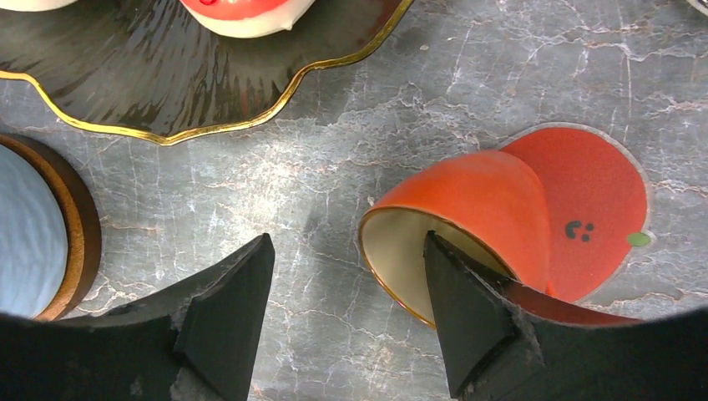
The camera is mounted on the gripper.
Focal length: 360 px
In this picture, how far from the camera is point (128, 342)?
[A] 53 mm
[B] 100 mm
A
Using depth, how far is point (169, 49) from point (128, 342)?
[A] 147 mm
[B] 259 mm
A
Depth reading at point (648, 307)?
[A] 325 mm
[B] 1245 mm
[C] 166 mm
[D] 636 mm
C
Determine whether point (600, 109) or point (245, 327) is closer to the camera.
[A] point (245, 327)
[B] point (600, 109)
A
